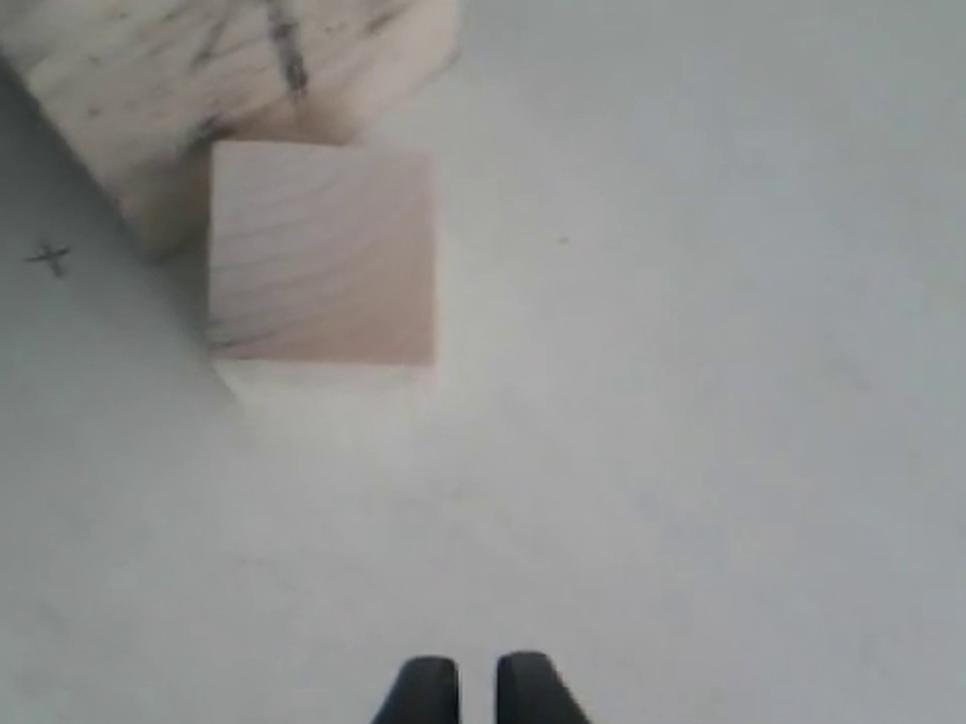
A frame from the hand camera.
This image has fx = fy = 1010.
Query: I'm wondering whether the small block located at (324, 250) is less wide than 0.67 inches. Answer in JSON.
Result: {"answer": false}
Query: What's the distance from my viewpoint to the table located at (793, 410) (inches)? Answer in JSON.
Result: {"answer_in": 8}
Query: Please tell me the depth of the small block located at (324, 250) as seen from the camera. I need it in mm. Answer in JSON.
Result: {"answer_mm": 172}
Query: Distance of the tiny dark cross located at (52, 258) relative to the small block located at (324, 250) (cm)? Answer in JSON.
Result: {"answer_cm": 7}
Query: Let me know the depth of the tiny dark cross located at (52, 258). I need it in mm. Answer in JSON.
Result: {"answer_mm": 208}
